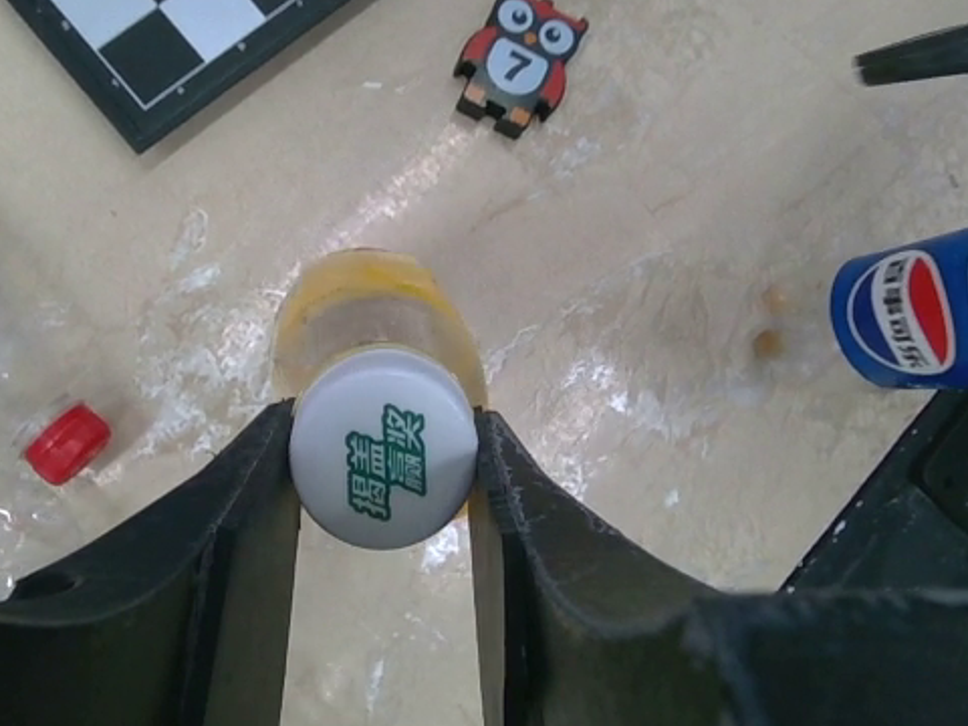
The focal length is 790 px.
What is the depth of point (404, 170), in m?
0.392
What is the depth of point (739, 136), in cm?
42.1
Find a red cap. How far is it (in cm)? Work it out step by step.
Pixel: (65, 442)
Endpoints: (49, 424), (87, 463)
Size in pixels = sqrt((87 - 49)^2 + (463 - 424)^2) = 54 px
Physical size ≈ 2.2 cm
Distance from the camera = focal length * physical size / size in pixels = 790 * 2.2 / 54 = 32.2 cm
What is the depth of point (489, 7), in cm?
41.0
